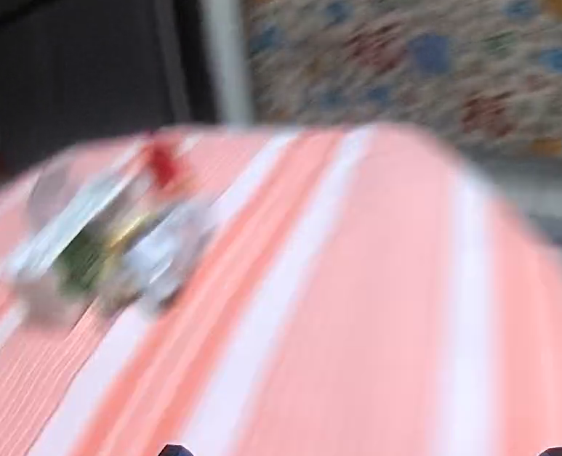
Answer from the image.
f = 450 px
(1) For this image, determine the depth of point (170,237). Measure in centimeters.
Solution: 27 centimeters.
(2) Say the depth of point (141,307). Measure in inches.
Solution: Depth: 11 inches.
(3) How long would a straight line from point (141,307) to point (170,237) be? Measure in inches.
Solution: approx 2 inches
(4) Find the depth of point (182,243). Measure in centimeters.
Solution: Around 28 centimeters.
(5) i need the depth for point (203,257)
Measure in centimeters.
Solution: The depth is 30 centimeters.
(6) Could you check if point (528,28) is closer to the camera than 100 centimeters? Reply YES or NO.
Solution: YES.
